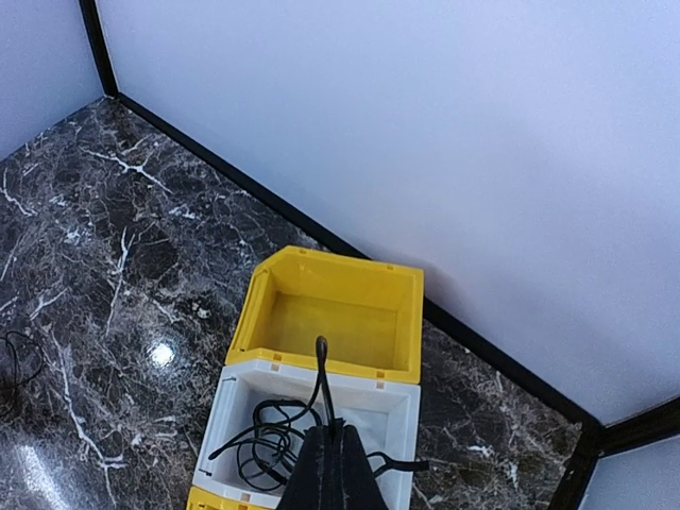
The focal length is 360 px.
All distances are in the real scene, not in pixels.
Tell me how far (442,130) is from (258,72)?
24.0 centimetres

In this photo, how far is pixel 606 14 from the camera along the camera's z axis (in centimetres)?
14.8

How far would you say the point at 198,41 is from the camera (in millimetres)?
431

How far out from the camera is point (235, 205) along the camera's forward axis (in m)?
0.50

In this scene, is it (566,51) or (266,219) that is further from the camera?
(266,219)

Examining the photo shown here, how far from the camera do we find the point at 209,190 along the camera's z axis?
1.704ft

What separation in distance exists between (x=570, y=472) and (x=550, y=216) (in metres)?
0.30

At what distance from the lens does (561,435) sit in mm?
331

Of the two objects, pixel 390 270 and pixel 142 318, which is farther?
pixel 142 318

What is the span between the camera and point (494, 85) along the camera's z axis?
23.8 centimetres

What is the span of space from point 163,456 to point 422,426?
0.27 meters

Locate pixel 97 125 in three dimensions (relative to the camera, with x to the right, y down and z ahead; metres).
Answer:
(-0.487, -0.272, 0.622)

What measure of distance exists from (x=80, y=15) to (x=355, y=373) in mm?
914

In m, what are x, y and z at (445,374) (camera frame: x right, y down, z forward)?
(0.128, 0.131, 0.376)

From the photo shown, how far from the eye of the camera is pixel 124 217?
1.576ft

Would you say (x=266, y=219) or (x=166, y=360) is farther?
(x=266, y=219)

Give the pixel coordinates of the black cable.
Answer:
(267, 451)

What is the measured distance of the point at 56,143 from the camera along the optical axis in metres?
0.59
